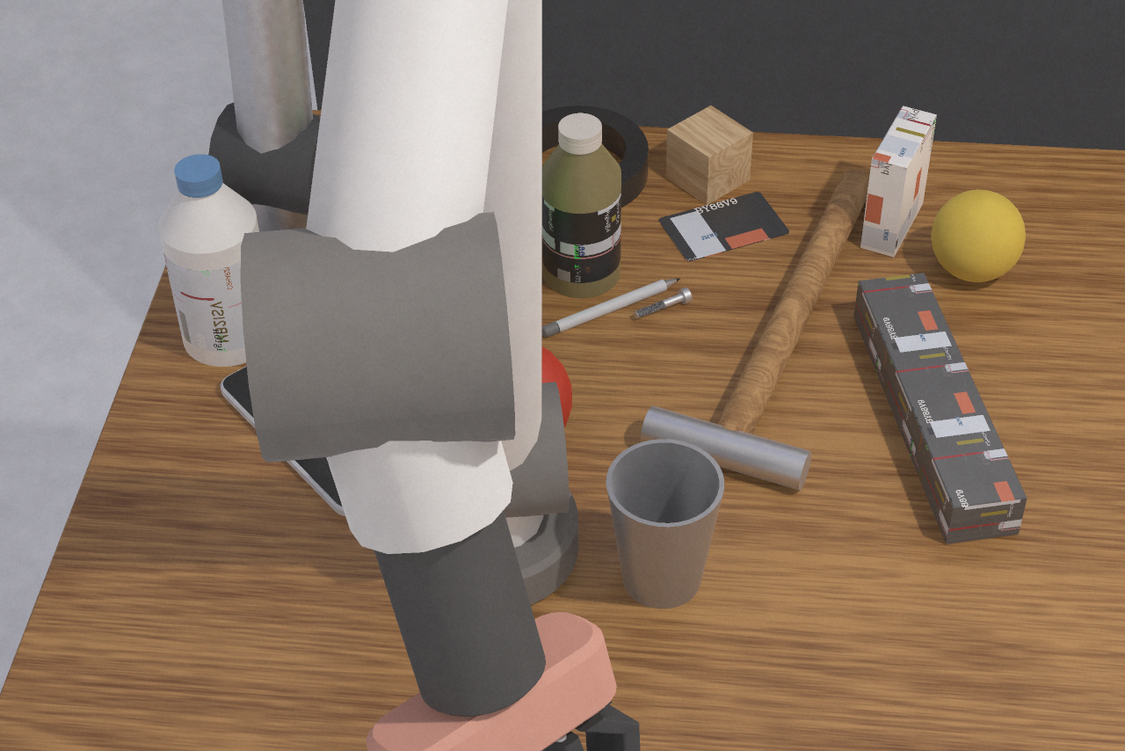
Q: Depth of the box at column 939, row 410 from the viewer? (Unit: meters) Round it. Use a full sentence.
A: The depth of the box at column 939, row 410 is 1.2 m.
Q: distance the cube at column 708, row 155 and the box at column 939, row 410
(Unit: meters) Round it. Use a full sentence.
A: The segment joining the cube at column 708, row 155 and the box at column 939, row 410 has a length of 0.3 m.
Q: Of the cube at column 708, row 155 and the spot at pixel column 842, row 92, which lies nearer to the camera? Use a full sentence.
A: In the depth comparison of the cube at column 708, row 155 and the spot at pixel column 842, row 92, the closer one is the cube at column 708, row 155.
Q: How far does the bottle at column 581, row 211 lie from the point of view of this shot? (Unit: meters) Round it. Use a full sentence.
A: Along the camera's viewing axis, the bottle at column 581, row 211 is 1.3 m out.
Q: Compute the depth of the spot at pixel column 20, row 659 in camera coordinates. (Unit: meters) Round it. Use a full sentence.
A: The picture puts the spot at pixel column 20, row 659 at a depth of 1.1 m.
